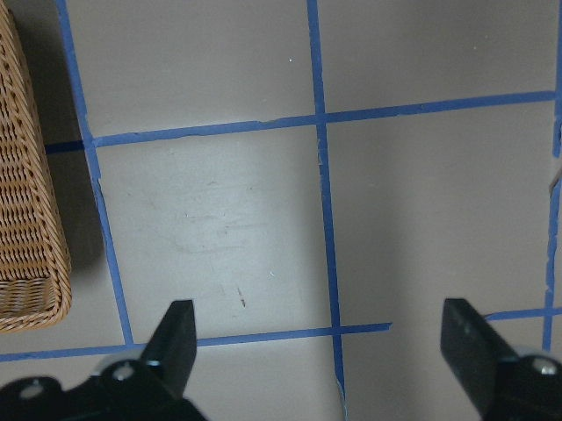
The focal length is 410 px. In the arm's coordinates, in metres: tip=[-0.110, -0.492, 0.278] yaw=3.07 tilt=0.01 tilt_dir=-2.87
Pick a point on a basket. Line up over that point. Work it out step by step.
Basket: at (33, 250)
Going straight down, the gripper lands at: (302, 192)
Offset right in the picture ≈ -0.281 m
Offset up in the picture ≈ -0.053 m
Picture right, in the arm's axes = (cos(yaw), sin(yaw)) = (cos(3.07), sin(3.07)) = (-0.997, 0.072)
Picture up, in the arm's axes = (-sin(yaw), cos(yaw)) = (-0.072, -0.997)
Move = offset right × picture right + offset up × picture up = -0.281 × (-0.997, 0.072) + (-0.053) × (-0.072, -0.997) = (0.284, 0.033) m
New position = tip + move = (-0.110, -0.492) + (0.284, 0.033) = (0.174, -0.459) m
Length of the move = √(0.284² + 0.033²) = 0.286 m
Lined up before the move (within 0.02 m)? 0.286 ≥ 0.02, so no
